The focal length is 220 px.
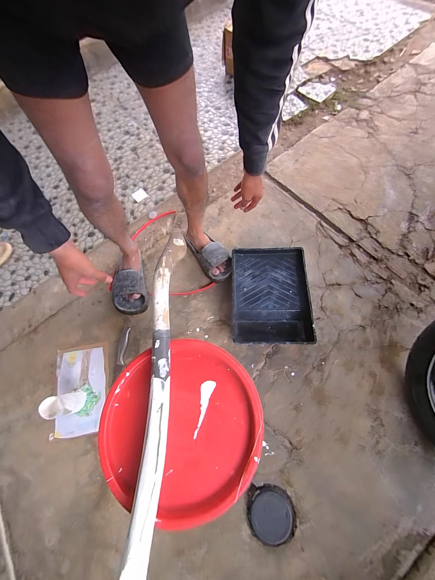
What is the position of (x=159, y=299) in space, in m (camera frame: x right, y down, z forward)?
(-0.116, 0.018, 0.440)

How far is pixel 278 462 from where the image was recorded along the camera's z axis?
26.09 inches

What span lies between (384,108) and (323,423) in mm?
1434

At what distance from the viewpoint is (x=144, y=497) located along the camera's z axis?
13.26 inches

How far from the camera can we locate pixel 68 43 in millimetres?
344

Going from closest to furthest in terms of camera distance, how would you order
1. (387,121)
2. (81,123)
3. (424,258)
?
(81,123), (424,258), (387,121)

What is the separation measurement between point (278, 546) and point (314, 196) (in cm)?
119.9

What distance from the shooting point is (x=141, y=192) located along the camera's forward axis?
41.19 inches

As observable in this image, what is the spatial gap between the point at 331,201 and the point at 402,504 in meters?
1.026

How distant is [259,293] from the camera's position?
834 mm

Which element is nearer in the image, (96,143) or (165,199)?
(96,143)

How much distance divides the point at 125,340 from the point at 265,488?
0.642 metres

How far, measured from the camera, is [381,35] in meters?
1.158

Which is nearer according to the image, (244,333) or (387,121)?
(244,333)

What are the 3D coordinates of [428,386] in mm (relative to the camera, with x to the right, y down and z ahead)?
(603, 275, 627)

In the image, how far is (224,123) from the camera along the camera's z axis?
114.1 cm

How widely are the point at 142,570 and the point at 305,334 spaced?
2.265 feet

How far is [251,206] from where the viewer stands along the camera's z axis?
0.644 m

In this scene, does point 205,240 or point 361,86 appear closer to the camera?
point 205,240

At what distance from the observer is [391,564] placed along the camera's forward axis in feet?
1.854

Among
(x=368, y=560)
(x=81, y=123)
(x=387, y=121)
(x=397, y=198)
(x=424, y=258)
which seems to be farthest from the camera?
(x=387, y=121)

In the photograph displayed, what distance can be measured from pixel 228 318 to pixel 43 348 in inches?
27.56

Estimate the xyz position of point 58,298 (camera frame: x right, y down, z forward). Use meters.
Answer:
(-0.649, 0.036, 0.898)
